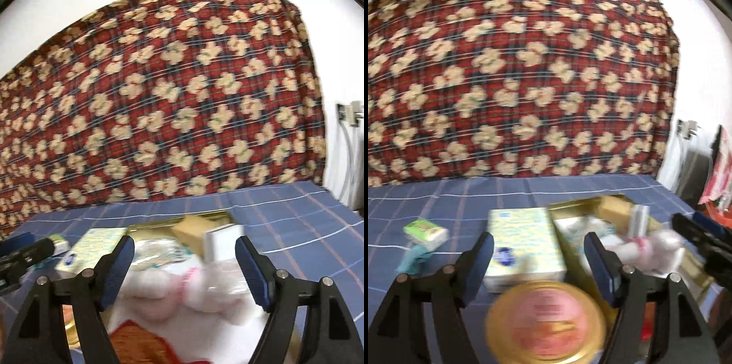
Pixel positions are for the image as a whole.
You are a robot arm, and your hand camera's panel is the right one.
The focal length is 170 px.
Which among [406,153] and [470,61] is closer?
[470,61]

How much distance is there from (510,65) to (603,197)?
0.377 meters

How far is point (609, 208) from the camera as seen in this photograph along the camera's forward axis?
0.295 metres

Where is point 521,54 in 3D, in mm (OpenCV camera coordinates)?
(-65, -322, 340)

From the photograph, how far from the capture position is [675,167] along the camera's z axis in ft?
2.465

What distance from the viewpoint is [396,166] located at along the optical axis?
13.85 inches

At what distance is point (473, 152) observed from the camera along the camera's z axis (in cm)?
42.9

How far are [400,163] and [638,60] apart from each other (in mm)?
854

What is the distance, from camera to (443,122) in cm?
35.5

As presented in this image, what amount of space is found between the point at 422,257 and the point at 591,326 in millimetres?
253

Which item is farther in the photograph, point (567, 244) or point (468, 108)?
point (468, 108)

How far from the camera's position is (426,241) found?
0.202 metres

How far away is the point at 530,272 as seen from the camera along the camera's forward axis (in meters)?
0.171

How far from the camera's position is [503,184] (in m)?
0.461

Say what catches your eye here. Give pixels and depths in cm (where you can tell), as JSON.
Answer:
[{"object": "shallow gold tray", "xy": [577, 206], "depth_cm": 33.6}, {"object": "blue checked cloth", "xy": [389, 213]}, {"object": "rectangular pale yellow tissue pack", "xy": [523, 247], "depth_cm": 20.3}, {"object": "small green-topped packet", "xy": [427, 232], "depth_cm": 21.6}, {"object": "hanging red plaid fabric", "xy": [493, 84], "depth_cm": 35.7}, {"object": "blurred round gold lid", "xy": [546, 322], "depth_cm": 11.7}]

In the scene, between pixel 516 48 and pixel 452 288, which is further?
pixel 516 48

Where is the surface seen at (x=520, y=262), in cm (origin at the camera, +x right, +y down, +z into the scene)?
(-3.4, 9.3, 18.0)

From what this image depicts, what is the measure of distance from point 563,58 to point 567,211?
0.402m
